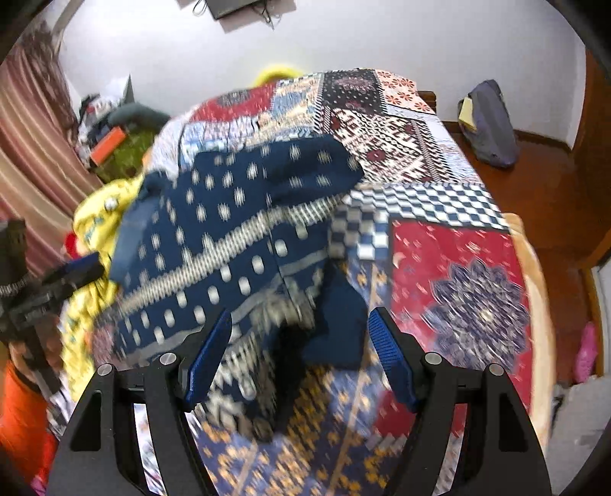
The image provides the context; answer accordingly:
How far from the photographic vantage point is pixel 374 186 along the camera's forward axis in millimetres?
306

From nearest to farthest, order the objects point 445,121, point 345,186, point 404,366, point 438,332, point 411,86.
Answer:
1. point 404,366
2. point 438,332
3. point 345,186
4. point 411,86
5. point 445,121

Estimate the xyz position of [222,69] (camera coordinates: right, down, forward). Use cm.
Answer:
(-44.7, -109.3, 103.4)

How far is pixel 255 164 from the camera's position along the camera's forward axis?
0.19 meters

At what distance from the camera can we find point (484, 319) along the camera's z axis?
0.15 metres

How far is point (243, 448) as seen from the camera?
146mm

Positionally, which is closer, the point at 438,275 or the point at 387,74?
the point at 438,275

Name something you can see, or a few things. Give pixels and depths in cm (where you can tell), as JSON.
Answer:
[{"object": "grey backpack", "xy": [488, 126]}, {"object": "bed cover", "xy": [458, 267], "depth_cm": 18.3}, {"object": "orange sleeve", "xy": [18, 420]}]

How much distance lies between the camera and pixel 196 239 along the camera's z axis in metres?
0.20

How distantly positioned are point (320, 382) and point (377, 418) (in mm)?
57

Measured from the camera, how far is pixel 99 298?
1.331 ft

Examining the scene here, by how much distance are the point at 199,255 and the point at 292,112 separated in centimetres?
42.2

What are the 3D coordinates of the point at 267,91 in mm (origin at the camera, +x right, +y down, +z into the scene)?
(-90, -486, 584)

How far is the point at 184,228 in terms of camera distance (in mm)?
205

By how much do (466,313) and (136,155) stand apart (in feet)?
5.64

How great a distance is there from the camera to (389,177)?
31.7cm

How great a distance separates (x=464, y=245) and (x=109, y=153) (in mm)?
1679
